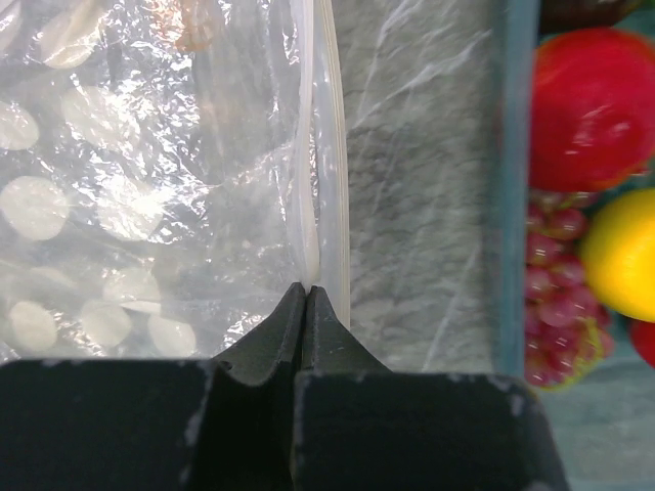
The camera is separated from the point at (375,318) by 260 mm.
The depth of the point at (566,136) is 177 mm.
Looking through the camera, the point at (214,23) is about 203 mm away.
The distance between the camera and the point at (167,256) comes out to 231 mm.
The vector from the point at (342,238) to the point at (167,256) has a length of 102 mm.
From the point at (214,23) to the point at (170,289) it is 148 mm.
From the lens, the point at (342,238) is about 236 mm away.
